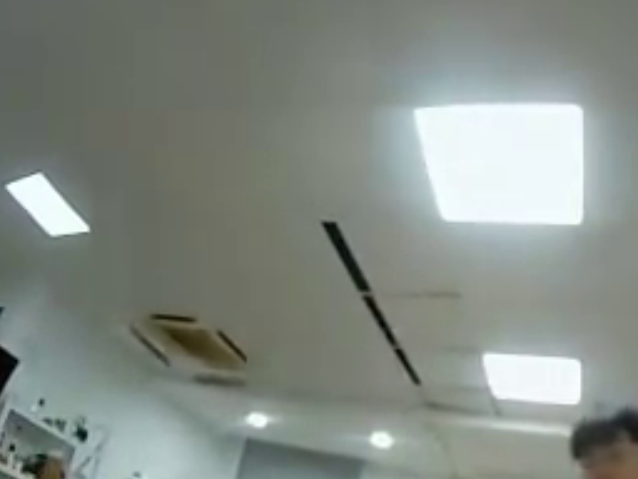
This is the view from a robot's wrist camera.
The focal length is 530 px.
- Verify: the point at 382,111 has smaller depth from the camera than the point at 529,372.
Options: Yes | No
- Yes
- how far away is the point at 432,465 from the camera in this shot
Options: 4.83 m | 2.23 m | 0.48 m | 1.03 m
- 4.83 m
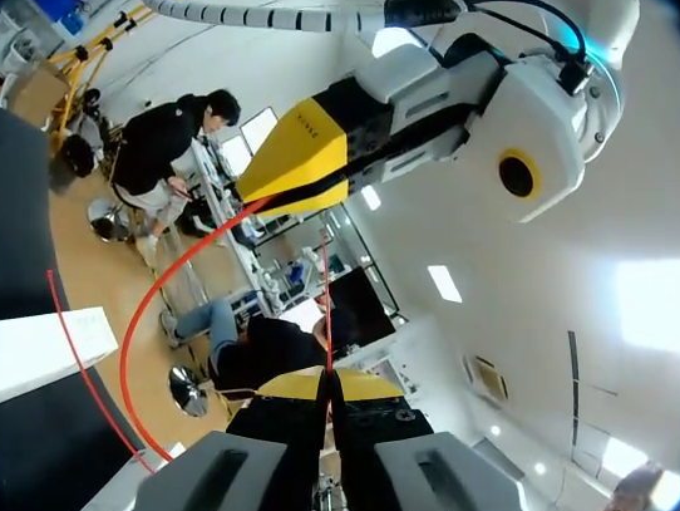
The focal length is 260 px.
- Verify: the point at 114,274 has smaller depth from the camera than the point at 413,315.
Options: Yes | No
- Yes
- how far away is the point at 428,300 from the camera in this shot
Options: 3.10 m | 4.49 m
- 4.49 m
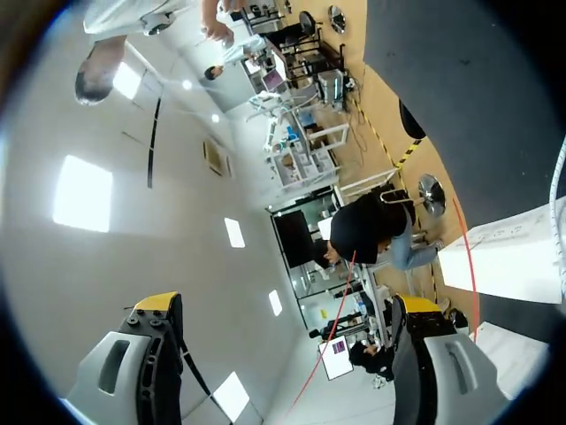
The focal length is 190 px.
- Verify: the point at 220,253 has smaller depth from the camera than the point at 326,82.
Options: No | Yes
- No
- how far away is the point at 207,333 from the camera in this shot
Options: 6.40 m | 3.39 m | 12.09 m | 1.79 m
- 1.79 m
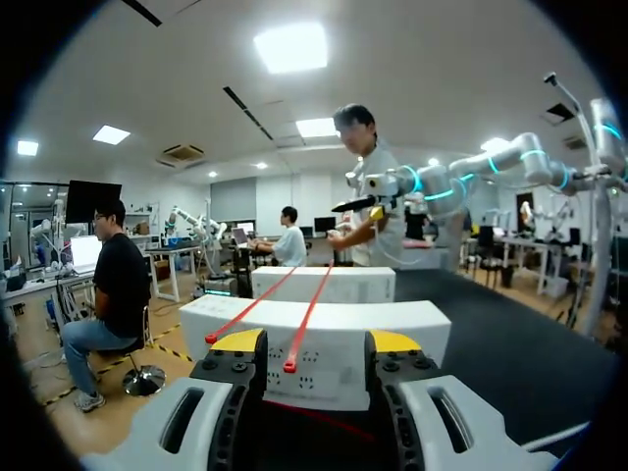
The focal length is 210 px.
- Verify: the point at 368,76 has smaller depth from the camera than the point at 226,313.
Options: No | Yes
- No
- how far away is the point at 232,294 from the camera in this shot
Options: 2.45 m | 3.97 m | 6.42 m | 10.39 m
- 2.45 m
